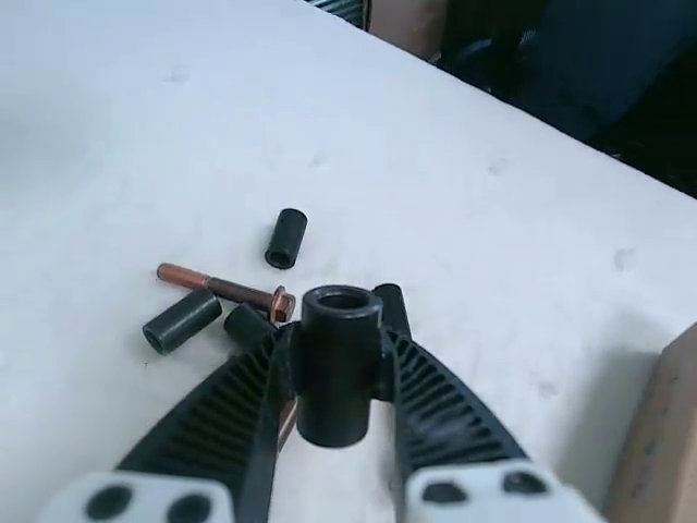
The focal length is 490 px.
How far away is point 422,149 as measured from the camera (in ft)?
1.29

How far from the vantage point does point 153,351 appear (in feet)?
0.78

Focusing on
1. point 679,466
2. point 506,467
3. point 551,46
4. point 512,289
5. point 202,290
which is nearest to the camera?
point 506,467

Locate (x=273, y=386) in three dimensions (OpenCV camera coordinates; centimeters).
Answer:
(-1.8, 2.7, 10.6)

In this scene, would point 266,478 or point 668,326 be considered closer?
point 266,478

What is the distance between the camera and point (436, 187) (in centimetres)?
36.4

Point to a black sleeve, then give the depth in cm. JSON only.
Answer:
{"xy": [334, 382], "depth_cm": 11.8}

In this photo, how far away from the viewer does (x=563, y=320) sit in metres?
0.30

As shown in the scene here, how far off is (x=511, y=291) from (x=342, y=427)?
8.32 inches

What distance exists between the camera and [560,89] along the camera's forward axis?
1.566 ft

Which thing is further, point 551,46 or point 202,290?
point 551,46

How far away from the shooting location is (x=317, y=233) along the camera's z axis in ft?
1.02

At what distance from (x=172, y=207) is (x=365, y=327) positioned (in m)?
0.23

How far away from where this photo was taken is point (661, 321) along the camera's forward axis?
1.035 feet

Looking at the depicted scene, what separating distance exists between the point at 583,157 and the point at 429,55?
1.27 m

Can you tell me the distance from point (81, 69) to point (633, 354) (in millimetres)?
438

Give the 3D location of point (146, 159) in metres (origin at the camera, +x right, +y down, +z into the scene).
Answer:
(-0.141, -0.068, 0.327)

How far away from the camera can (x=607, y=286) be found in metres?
0.33
